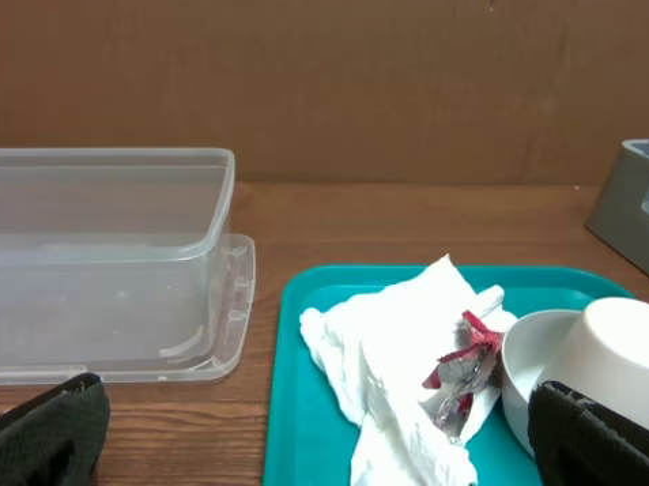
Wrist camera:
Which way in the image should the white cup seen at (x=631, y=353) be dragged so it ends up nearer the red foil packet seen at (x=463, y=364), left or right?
left
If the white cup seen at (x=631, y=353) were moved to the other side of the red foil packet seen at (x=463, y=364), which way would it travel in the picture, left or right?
left
